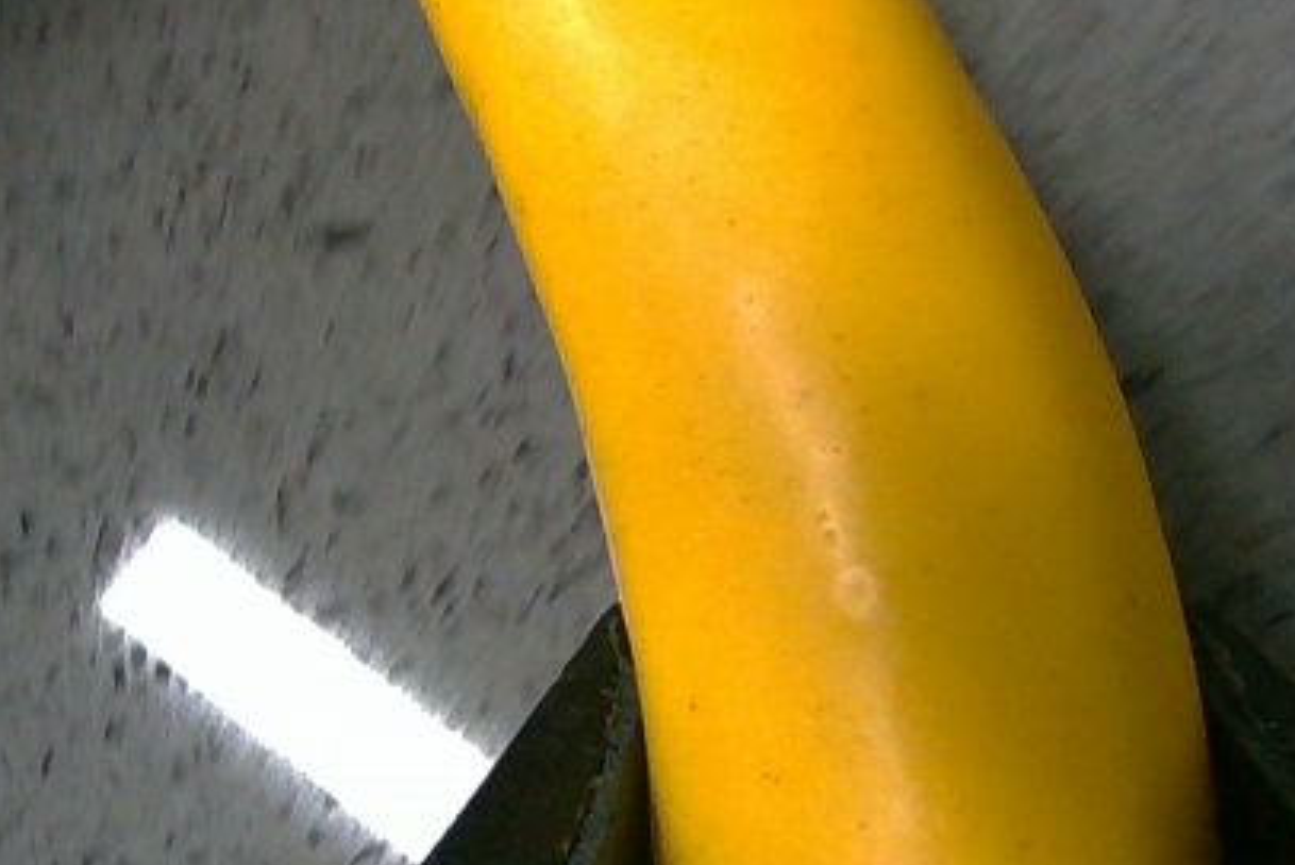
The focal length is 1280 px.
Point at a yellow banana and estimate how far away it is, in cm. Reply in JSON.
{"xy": [754, 266], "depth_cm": 7.6}
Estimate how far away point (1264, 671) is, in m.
0.085
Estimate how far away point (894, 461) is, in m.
0.073
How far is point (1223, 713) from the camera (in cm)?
8.1
